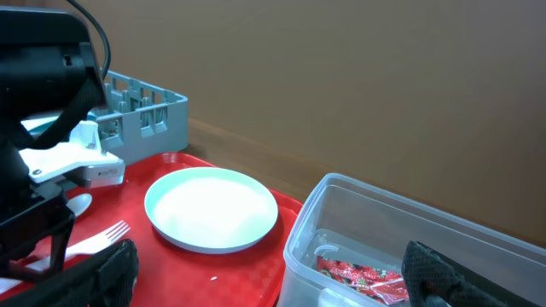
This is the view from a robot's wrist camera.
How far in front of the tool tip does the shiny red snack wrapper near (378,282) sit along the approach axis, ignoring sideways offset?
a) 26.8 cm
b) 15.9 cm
b
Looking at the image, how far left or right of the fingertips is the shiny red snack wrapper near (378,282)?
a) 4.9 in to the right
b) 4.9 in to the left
a
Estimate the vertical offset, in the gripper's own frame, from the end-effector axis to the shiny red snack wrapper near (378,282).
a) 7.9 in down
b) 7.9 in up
a
